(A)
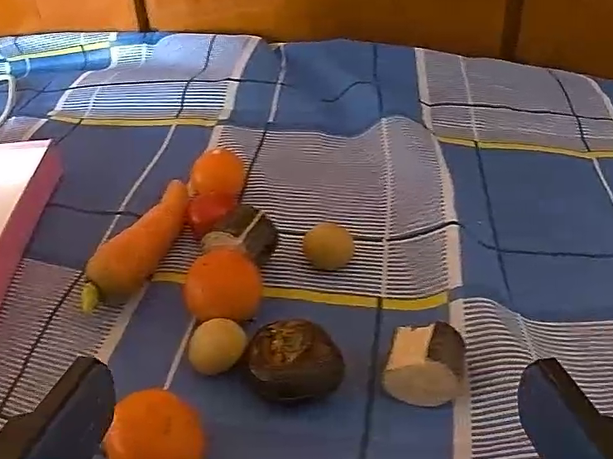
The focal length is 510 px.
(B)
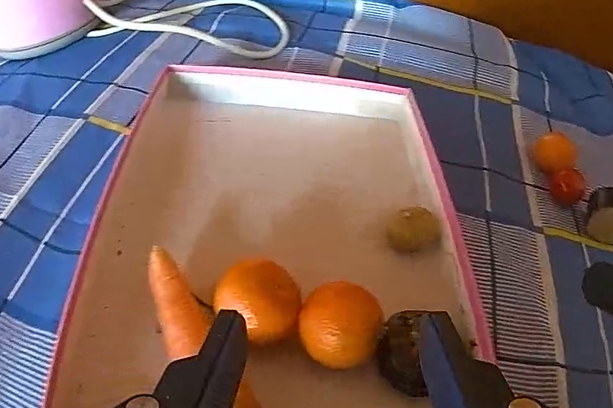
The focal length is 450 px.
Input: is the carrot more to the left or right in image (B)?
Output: left
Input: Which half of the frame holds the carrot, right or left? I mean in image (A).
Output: left
